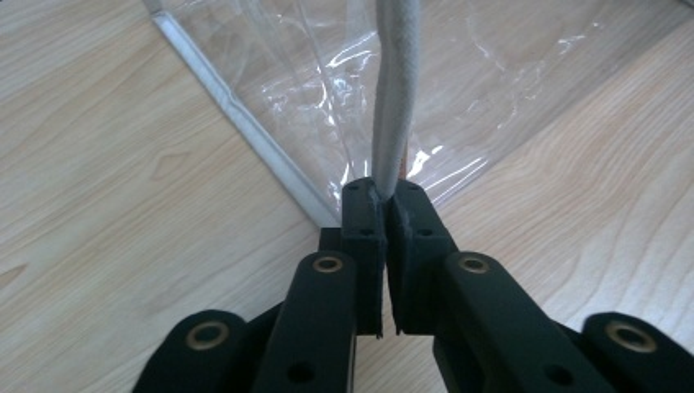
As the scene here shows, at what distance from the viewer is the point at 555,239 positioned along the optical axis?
146mm

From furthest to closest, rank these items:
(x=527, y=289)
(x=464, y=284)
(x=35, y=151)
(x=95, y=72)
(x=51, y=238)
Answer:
(x=95, y=72)
(x=35, y=151)
(x=51, y=238)
(x=527, y=289)
(x=464, y=284)

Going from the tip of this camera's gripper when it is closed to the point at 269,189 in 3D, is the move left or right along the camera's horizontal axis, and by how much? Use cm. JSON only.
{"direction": "left", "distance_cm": 4.6}

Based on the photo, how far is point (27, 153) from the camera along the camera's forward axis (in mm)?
183

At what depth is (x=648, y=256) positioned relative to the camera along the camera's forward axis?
0.461 feet

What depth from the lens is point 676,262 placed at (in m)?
0.139

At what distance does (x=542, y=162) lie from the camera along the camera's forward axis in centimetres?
16.1

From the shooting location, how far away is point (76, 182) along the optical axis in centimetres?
17.3

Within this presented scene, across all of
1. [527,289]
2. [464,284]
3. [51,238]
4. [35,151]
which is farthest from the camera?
[35,151]

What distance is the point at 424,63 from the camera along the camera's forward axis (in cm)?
18.9

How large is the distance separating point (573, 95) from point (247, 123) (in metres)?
0.163

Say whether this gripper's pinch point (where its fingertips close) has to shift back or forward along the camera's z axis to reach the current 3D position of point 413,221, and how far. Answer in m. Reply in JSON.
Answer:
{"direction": "back", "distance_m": 0.026}

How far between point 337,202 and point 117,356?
0.352ft

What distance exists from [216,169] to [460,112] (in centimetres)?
12.2

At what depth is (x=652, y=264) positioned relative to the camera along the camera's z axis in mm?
139

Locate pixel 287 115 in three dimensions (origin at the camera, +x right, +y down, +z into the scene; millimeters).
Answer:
(-30, -41, 181)

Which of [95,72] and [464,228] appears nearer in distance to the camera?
[464,228]

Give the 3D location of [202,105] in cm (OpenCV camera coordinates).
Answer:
(-7.7, -4.8, 18.8)

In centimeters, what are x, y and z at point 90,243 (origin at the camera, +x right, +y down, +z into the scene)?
(-11.6, 2.1, 15.9)

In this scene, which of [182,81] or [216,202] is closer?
[216,202]

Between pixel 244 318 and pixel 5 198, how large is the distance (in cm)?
13.8

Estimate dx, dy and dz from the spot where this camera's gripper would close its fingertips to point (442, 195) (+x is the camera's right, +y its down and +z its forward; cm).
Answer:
(3.3, -0.8, 4.4)

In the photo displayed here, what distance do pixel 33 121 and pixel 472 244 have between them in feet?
0.770

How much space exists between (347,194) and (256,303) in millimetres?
69

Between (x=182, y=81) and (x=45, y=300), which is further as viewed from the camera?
(x=182, y=81)

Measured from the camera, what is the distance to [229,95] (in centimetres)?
18.9

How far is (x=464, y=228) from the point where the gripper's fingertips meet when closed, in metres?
0.055
